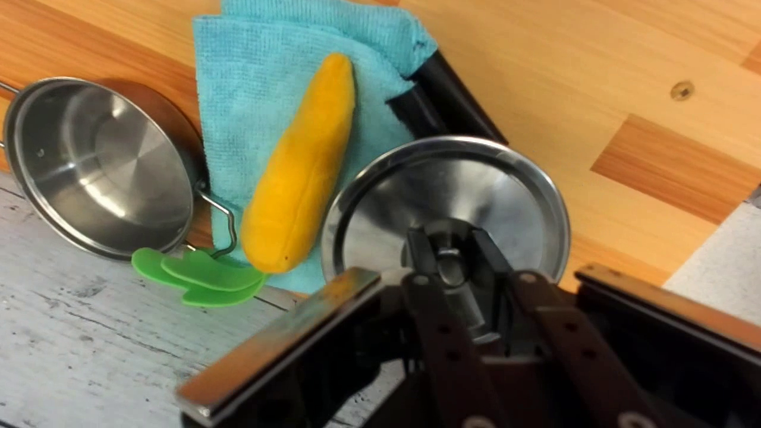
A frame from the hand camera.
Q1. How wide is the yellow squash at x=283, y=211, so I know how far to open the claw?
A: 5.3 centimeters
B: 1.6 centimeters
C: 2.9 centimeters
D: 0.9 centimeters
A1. C

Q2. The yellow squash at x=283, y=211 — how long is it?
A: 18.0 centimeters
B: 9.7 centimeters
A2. B

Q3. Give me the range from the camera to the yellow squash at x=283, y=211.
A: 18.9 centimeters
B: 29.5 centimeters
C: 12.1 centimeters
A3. A

